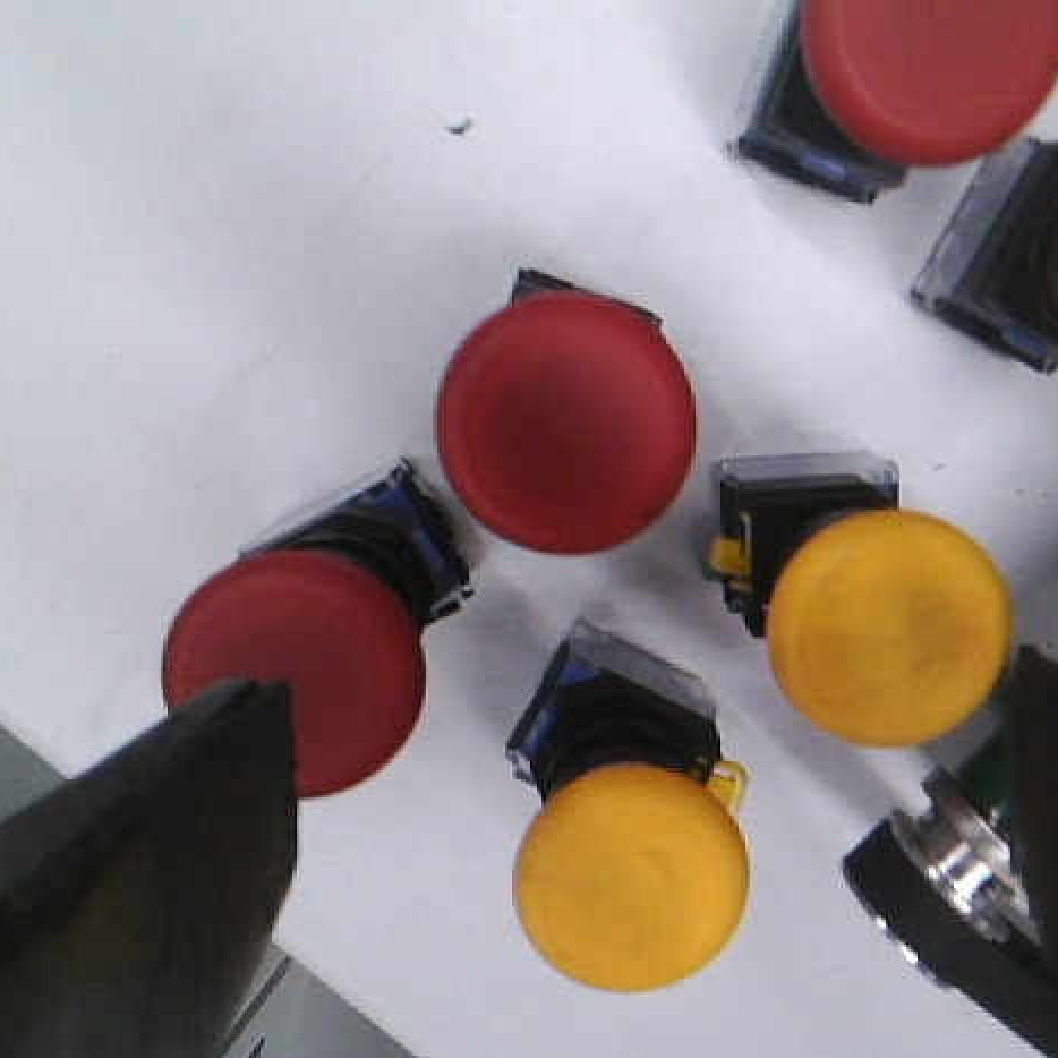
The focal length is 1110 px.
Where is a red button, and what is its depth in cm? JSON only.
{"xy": [927, 80], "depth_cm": 15.6}
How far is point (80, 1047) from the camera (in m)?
0.070
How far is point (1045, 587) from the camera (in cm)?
25.4
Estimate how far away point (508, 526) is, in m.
0.164
